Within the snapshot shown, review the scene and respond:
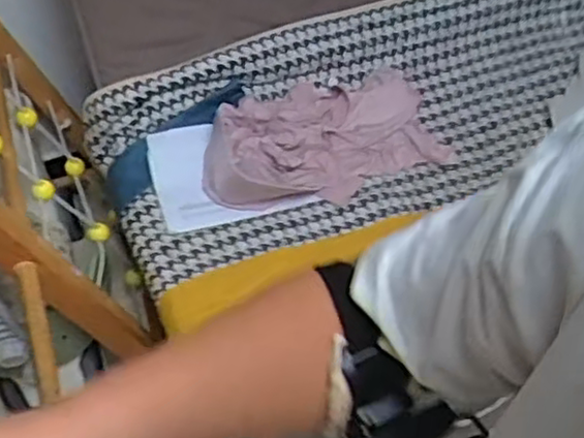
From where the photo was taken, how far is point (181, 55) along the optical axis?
147.1cm

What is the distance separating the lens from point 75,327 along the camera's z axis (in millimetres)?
1328

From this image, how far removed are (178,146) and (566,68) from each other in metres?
0.790

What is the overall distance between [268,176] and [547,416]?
1.084 metres

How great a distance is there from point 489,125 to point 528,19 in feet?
0.867

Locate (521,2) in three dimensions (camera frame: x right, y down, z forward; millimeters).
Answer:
(474, -448, 1580)

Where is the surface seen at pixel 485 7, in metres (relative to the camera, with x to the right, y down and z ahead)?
(0.398, -0.436, 1.574)

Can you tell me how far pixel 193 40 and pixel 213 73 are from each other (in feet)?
0.252

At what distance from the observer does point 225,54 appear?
4.798ft

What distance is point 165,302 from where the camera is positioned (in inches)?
49.61

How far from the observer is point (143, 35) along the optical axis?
1386 millimetres

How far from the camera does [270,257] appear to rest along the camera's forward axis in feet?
4.270

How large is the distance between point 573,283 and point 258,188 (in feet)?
3.604

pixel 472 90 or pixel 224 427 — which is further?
pixel 472 90

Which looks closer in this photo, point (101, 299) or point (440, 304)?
point (440, 304)

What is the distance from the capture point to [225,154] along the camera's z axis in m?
1.402

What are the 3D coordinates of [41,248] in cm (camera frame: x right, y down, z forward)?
(-37.4, 4.4, 112.5)

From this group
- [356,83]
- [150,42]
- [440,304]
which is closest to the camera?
[440,304]

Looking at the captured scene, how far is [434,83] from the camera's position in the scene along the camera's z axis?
1.580 m

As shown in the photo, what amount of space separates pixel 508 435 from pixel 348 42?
129.1 centimetres

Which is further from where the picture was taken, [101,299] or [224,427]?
[101,299]

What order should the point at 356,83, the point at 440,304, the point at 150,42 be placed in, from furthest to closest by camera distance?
the point at 356,83 → the point at 150,42 → the point at 440,304

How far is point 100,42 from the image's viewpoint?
4.500 feet
